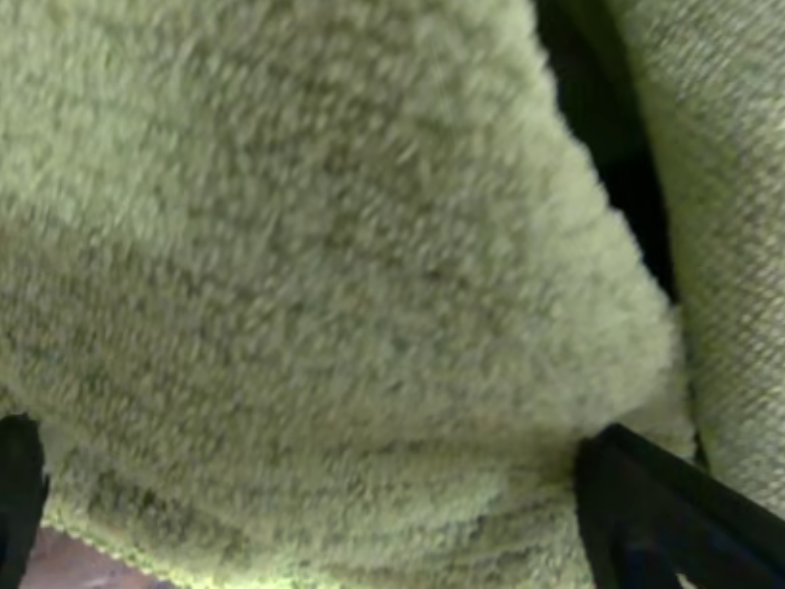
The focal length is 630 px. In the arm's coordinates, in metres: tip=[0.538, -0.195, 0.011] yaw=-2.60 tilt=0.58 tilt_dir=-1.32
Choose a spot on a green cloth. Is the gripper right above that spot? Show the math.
Green cloth: pixel (146, 185)
Spot straight below the gripper: (300, 469)
Offset right in the image ≈ -0.023 m
Offset up in the image ≈ 0.038 m
Image right, in the arm's axes = (cos(yaw), sin(yaw)) = (cos(-2.60), sin(-2.60)) = (-0.857, -0.516)
Image up, in the arm's axes = (-sin(yaw), cos(yaw)) = (0.516, -0.857)
Move = offset right × image right + offset up × image up = -0.023 × (-0.857, -0.516) + 0.038 × (0.516, -0.857) = (0.039, -0.021) m
New position = tip + move = (0.538, -0.195) + (0.039, -0.021) = (0.577, -0.216) m
Distance to move = √(0.039² + (-0.021)²) = 0.044 m
Lined up (within 0.02 m)? 0.044 ≥ 0.02, so no
